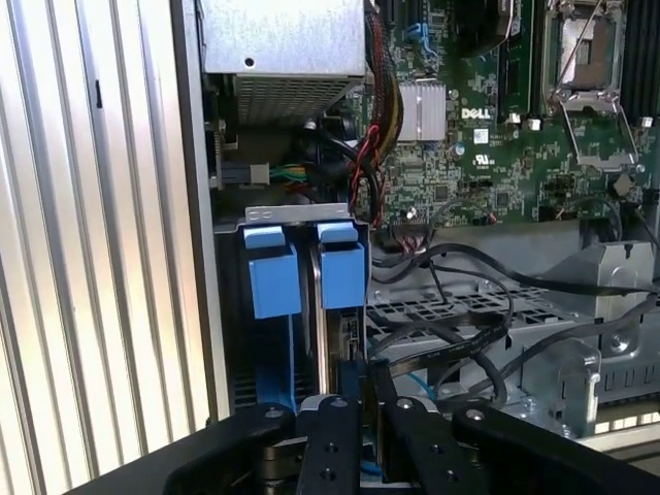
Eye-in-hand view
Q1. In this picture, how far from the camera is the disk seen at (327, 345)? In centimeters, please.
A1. 19 centimeters

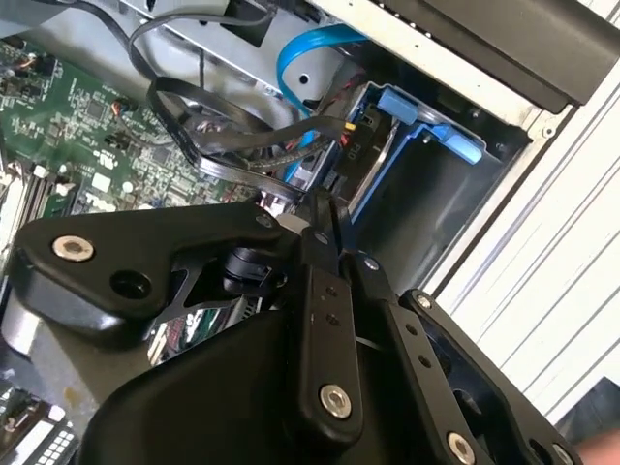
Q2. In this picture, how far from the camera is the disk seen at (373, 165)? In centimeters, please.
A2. 17 centimeters

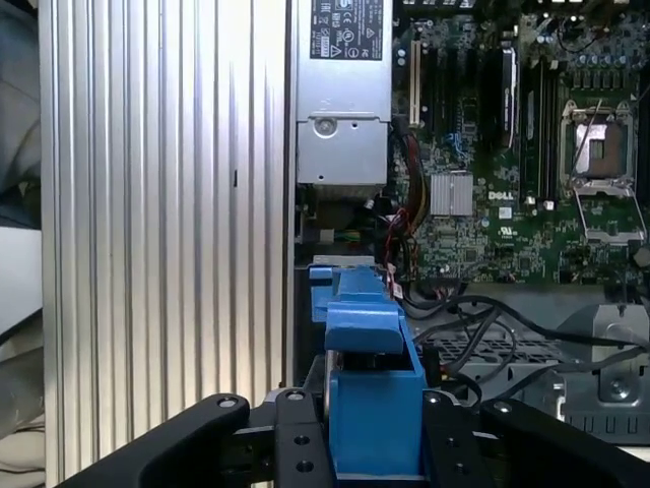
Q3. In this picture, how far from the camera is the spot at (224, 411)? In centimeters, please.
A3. 11 centimeters

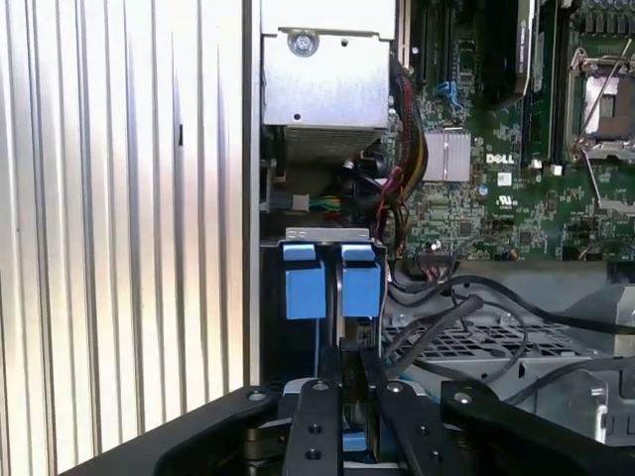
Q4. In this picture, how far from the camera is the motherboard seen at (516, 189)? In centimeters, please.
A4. 35 centimeters

